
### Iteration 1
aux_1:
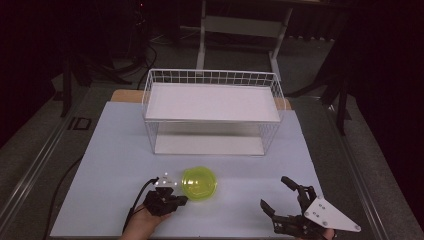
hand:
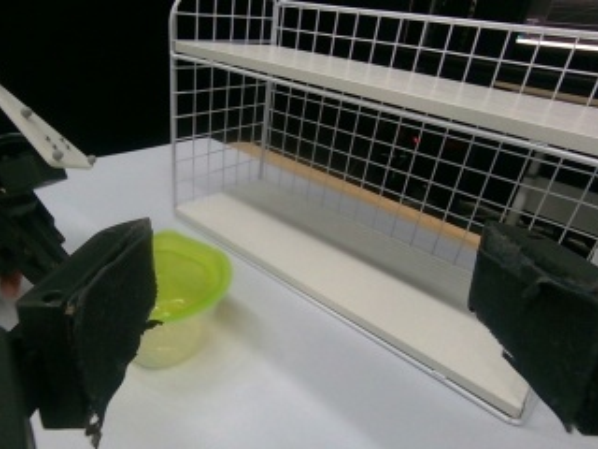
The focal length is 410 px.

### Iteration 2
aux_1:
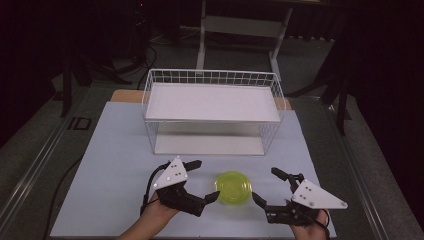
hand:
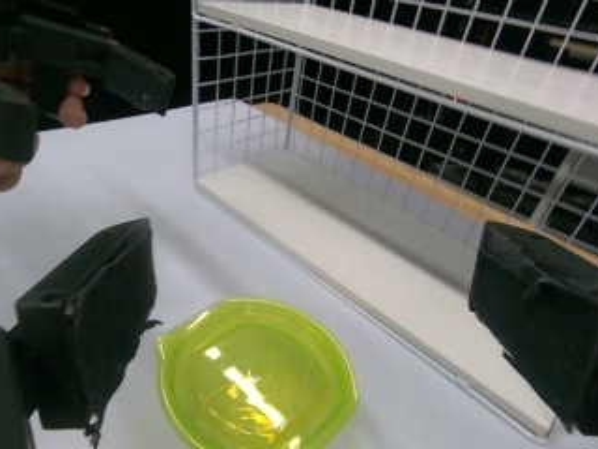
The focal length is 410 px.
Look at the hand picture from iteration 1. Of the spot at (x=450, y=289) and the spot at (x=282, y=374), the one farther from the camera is the spot at (x=450, y=289).
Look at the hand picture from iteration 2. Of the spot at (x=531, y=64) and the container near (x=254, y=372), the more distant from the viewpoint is the spot at (x=531, y=64).
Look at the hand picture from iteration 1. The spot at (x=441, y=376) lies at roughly 31.9 centimetres from the camera.
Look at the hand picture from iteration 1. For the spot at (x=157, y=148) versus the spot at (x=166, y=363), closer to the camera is the spot at (x=166, y=363).
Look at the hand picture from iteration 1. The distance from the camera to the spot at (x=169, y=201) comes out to 52.6 centimetres.
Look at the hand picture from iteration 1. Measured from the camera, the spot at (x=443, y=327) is 35.7 centimetres away.
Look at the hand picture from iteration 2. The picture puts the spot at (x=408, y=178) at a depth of 56.1 centimetres.
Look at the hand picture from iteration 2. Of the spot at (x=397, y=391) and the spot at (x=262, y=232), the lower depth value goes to the spot at (x=397, y=391).
